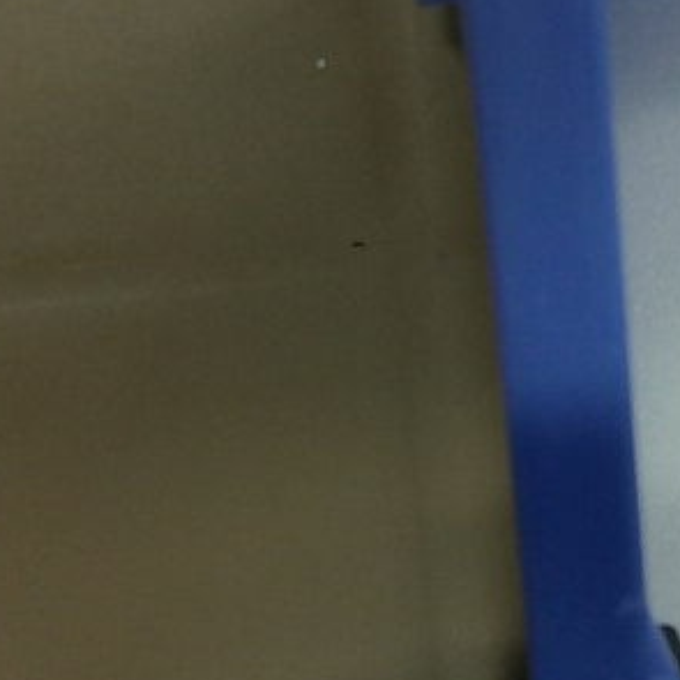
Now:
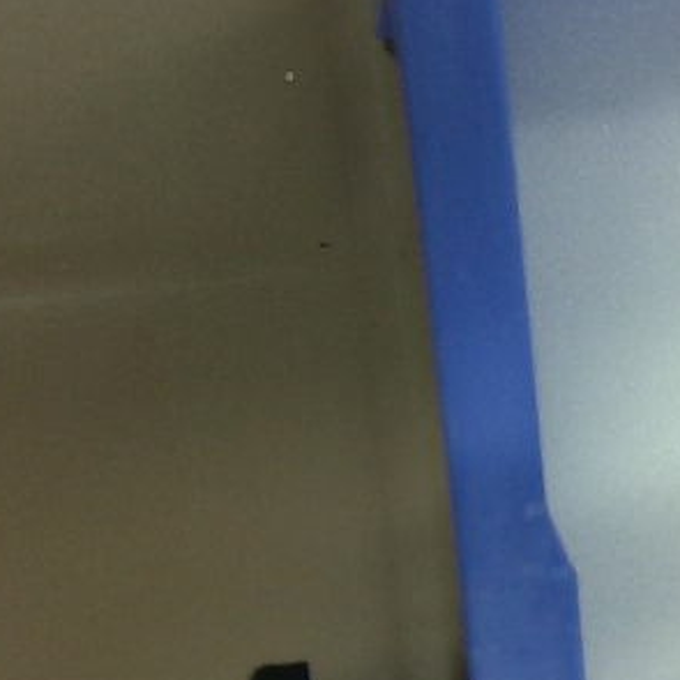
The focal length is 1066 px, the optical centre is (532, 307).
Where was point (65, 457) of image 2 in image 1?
[77, 476]
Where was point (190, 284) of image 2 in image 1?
[213, 285]
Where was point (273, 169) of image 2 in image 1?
[305, 156]
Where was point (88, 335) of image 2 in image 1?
[101, 341]
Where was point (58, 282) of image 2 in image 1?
[68, 282]
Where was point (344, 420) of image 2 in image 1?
[384, 437]
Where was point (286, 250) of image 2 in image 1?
[320, 246]
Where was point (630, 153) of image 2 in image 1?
out of view
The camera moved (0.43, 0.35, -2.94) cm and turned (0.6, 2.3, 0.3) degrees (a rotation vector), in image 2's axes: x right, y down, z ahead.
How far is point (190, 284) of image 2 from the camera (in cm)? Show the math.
In image 1: (213, 285)
Lens distortion: small
Corrected for the turn = (213, 285) rotated by (-0.6, -2.3, -0.3) degrees = (166, 298)
Shift in x = 166 - 190 = -24 px
Pixels from centre = 166 - 532 = -366 px
Depth = (focal length × move right - pixels from centre × move ahead) / shift = (1066 × 0.43 - (-366) × (-2.94)) / (-24) = (458.38 - 1076.04) / (-24) = -617.66 / (-24) = 25.7 cm
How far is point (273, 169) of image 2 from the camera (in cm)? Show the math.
In image 1: (305, 156)
Lens distortion: small
Corrected for the turn = (305, 156) rotated by (-0.6, -2.3, -0.3) degrees = (259, 167)
Shift in x = 259 - 273 = -14 px
Pixels from centre = 259 - 532 = -273 px
Depth = (focal length × move right - pixels from centre × move ahead) / shift = (1066 × 0.43 - (-273) × (-2.94)) / (-14) = (458.38 - 802.62) / (-14) = -344.24 / (-14) = 24.6 cm
